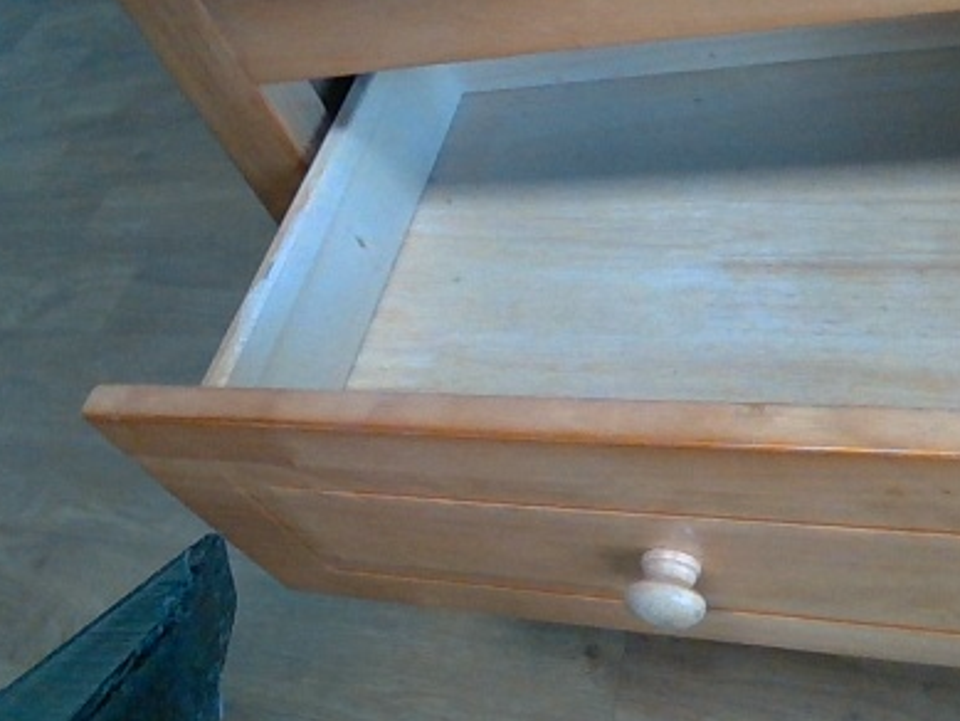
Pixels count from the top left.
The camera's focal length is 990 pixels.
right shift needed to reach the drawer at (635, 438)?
yes
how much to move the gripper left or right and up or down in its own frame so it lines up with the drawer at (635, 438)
right by 0.017 meters / down by 0.078 meters
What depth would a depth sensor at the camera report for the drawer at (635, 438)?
0.252 meters
